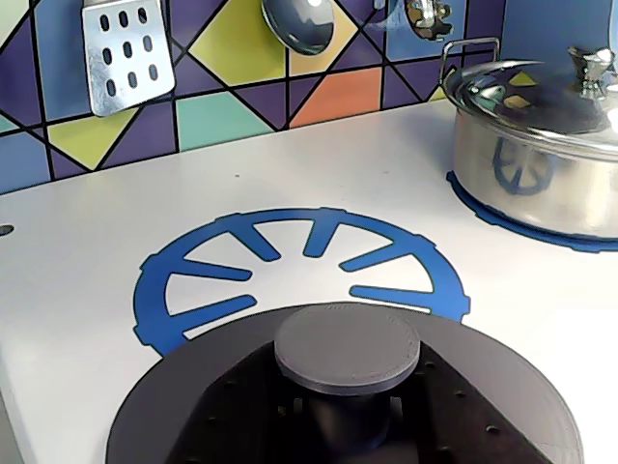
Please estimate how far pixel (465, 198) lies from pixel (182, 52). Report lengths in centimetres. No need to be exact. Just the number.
14
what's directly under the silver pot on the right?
a blue burner shape
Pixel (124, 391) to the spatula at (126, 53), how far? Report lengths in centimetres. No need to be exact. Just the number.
14
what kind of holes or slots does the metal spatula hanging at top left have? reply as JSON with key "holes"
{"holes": "rows of oval slots"}
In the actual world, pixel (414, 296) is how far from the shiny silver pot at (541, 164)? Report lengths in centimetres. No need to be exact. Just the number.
6
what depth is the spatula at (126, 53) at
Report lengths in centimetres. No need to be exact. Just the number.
24
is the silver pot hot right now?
can't tell from a photo
